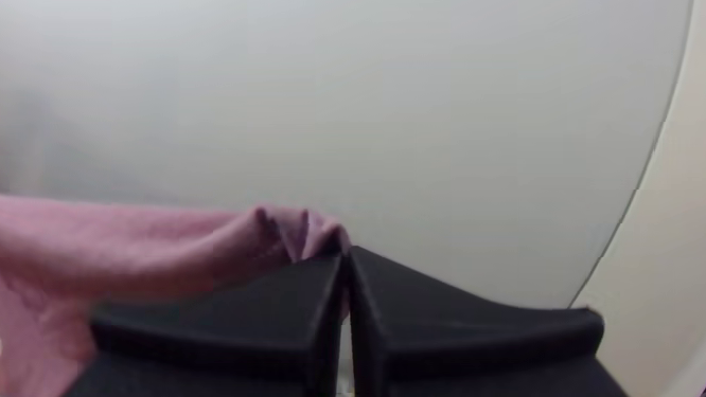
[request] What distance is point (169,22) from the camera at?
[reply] ~21.4in
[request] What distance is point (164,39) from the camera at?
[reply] ~21.9in
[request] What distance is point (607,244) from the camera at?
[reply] ~26.5in
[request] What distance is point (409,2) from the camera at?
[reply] ~20.2in
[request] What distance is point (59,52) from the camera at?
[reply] ~22.3in
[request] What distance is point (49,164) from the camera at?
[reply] ~26.2in
